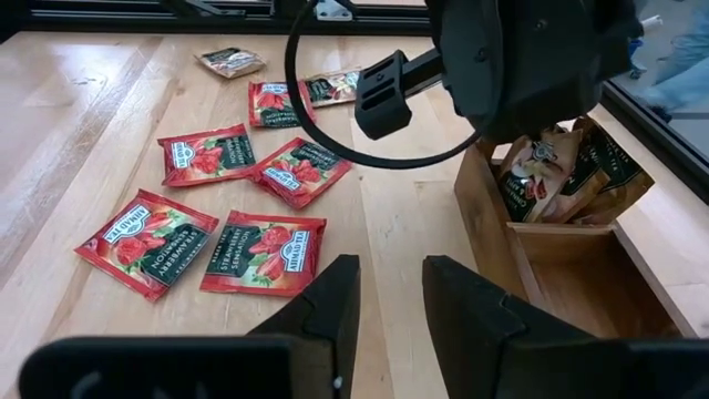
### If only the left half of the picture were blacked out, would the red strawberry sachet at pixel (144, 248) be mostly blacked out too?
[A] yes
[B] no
[A]

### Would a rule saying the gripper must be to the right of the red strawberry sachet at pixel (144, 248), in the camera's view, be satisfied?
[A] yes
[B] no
[A]

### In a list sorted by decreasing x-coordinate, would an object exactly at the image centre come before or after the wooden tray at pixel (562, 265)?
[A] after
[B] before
[A]

